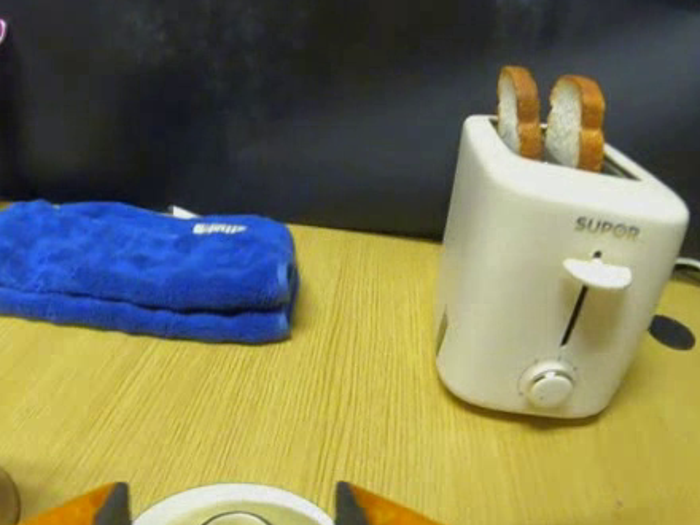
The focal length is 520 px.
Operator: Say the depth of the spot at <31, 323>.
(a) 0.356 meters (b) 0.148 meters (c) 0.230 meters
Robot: (a) 0.356 meters
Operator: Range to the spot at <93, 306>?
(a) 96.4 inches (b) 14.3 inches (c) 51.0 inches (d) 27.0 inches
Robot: (b) 14.3 inches
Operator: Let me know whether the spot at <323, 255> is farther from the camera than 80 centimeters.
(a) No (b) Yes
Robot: (a) No
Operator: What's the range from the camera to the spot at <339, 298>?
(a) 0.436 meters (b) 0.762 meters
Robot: (a) 0.436 meters
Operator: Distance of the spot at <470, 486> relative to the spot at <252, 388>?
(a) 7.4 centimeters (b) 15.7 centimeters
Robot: (b) 15.7 centimeters
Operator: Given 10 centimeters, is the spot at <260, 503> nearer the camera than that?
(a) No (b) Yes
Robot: (a) No
